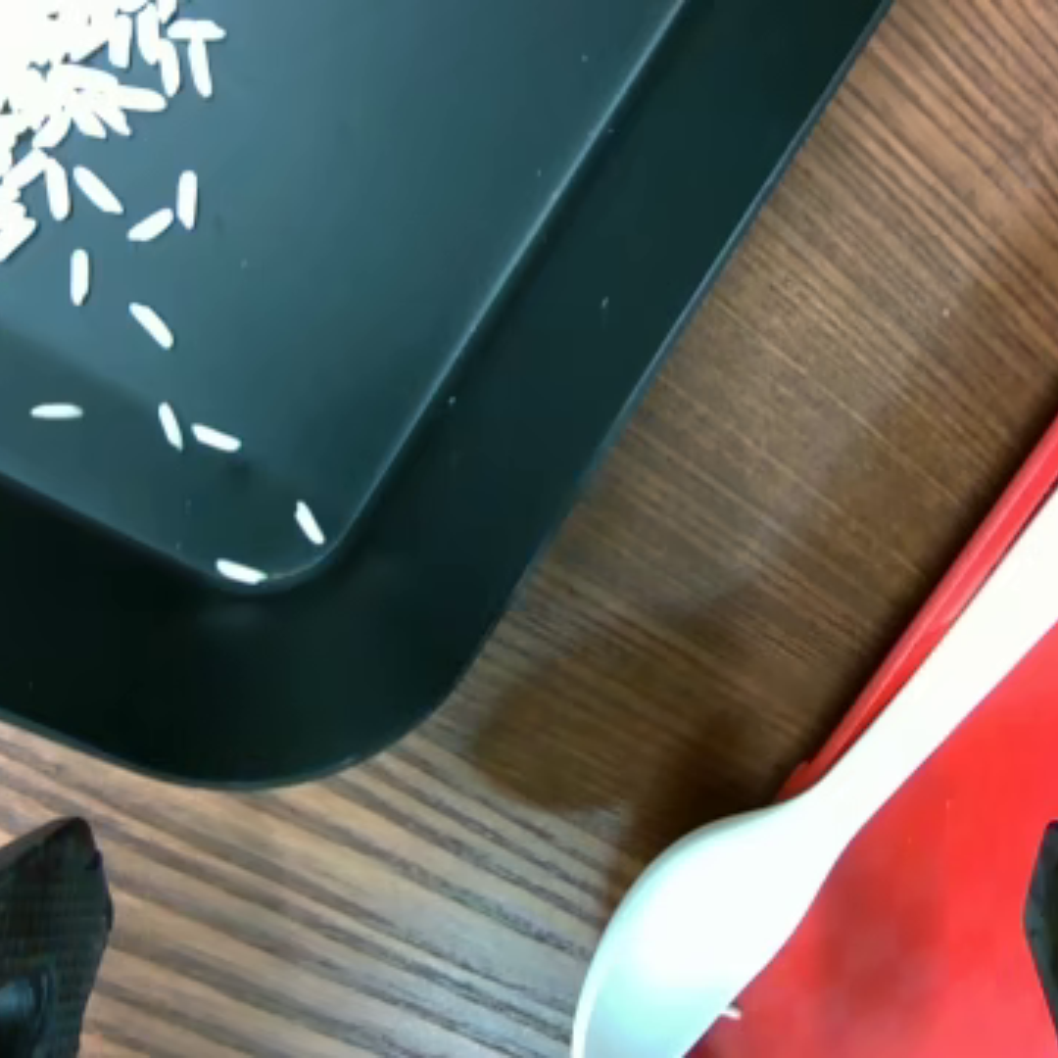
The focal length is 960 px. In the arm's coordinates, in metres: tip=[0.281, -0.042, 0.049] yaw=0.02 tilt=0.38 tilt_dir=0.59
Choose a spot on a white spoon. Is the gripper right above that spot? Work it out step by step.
White spoon: pixel (721, 897)
Where the gripper would land: (446, 648)
Error right in the picture ≈ 0.037 m
Error up in the picture ≈ -0.036 m
Picture right, in the arm's axes = (cos(yaw), sin(yaw)) = (cos(0.02), sin(0.02)) = (1.000, 0.020)
Picture up, in the arm's axes = (-sin(yaw), cos(yaw)) = (-0.020, 1.000)
Move = error right × picture right + error up × picture up = 0.037 × (1.000, 0.020) + (-0.036) × (-0.020, 1.000) = (0.038, -0.035) m
Target = tip + move = (0.281, -0.042) + (0.038, -0.035) = (0.319, -0.077) m
Distance to move = √(0.038² + (-0.035)²) = 0.052 m
Lined up (within 0.02 m)? 0.052 ≥ 0.02, so no
